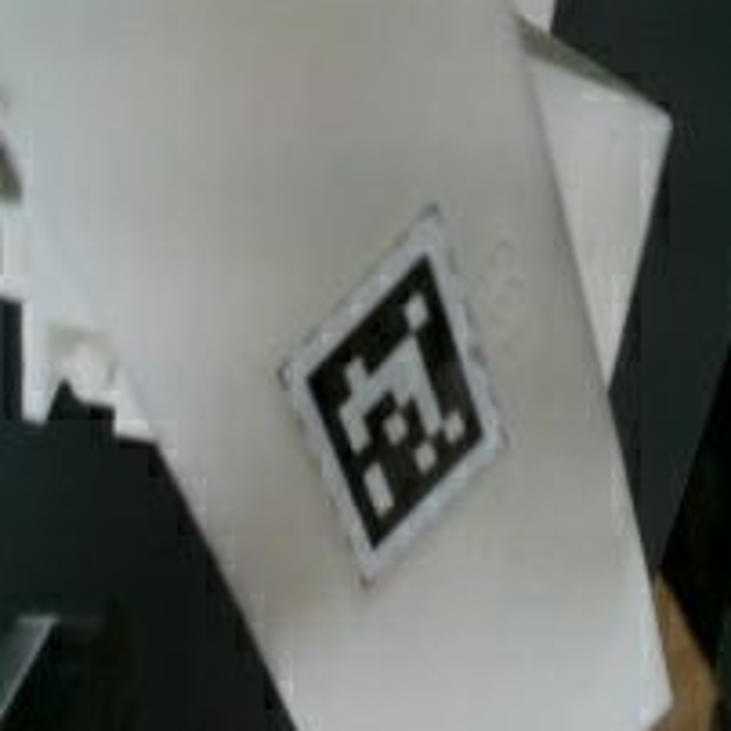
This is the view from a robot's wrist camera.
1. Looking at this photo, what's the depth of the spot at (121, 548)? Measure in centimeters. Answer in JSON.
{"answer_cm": 26.5}
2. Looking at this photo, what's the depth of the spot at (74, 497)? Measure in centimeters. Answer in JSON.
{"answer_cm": 25.7}
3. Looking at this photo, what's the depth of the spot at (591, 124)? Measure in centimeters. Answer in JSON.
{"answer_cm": 11.2}
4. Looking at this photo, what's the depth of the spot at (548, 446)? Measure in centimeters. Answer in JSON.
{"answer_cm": 8.9}
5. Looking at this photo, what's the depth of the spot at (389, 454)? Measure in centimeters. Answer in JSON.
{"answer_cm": 8.5}
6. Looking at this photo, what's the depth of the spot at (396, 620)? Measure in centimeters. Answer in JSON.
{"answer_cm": 9.3}
